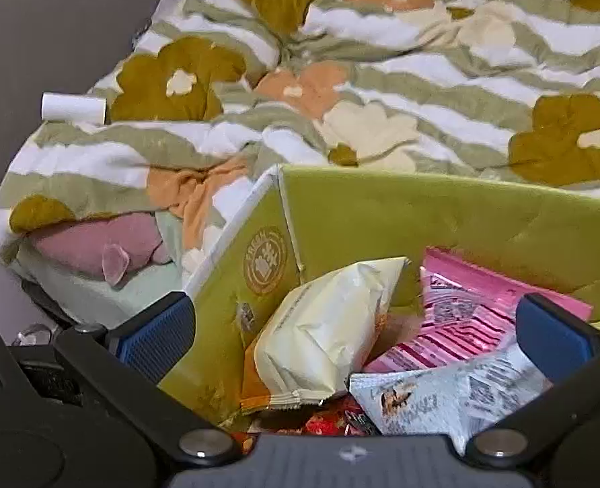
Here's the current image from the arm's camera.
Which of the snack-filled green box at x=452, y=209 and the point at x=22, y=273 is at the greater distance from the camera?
the point at x=22, y=273
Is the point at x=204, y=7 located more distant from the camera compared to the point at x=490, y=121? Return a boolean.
true
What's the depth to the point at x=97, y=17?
106.0 cm
